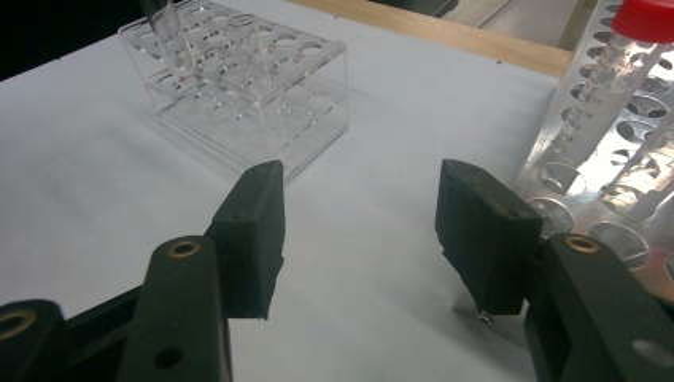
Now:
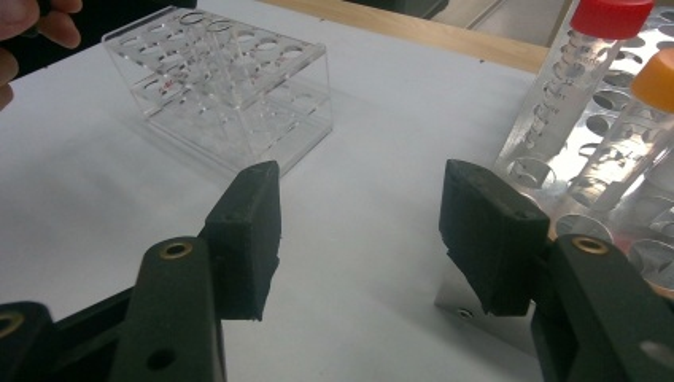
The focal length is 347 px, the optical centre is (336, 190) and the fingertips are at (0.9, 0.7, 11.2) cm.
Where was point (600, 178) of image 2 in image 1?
[633, 186]
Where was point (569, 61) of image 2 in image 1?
[607, 64]
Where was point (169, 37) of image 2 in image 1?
[185, 31]
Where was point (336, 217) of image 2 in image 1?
[350, 217]
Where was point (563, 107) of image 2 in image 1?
[597, 112]
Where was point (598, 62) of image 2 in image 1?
[636, 67]
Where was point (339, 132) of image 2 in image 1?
[354, 131]
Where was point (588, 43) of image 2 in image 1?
[624, 47]
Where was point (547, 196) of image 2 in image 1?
[578, 203]
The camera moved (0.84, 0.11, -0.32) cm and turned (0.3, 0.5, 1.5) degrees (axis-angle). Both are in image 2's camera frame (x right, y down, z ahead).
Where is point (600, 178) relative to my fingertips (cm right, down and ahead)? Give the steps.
Same point in image 1: (633, 186)
Lens distortion: small
Corrected for the turn = (633, 186) rotated by (-0.3, -0.5, -1.5) degrees = (628, 180)
Shift in x = 628 − 600 = 28 px
Pixels from centre = 628 − 336 = 292 px
Depth = (focal length × move right − pixels from centre × move ahead) / shift = (347 × 0.84 − 292 × (-0.32)) / 28 = (291.48 − (-93.44)) / 28 = 384.92 / 28 = 13.7 cm
Right of the camera ≈ 10.6 cm
Down from the camera ≈ -0.5 cm
From the fingertips = (right, down, depth) − fingertips = (10.6, -0.5, 13.7) − (0.9, 0.7, 11.2) = (9.7, -1.2, 2.5) cm
Between the fingers? no
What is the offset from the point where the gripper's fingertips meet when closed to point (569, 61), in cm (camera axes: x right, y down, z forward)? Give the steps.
Same point in image 1: (607, 64)
Lens distortion: small
Corrected for the turn = (607, 64) rotated by (-0.3, -0.5, -1.5) degrees = (598, 60)
Shift in x = 598 − 569 = 29 px
Pixels from centre = 598 − 336 = 262 px
Depth = (focal length × move right − pixels from centre × move ahead) / shift = (347 × 0.84 − 262 × (-0.32)) / 29 = (291.48 − (-83.84)) / 29 = 375.32 / 29 = 12.9 cm
Right of the camera ≈ 8.8 cm
Down from the camera ≈ -4.9 cm
From the fingertips = (right, down, depth) − fingertips = (8.8, -4.9, 12.9) − (0.9, 0.7, 11.2) = (7.9, -5.6, 1.7) cm
Between the fingers? no
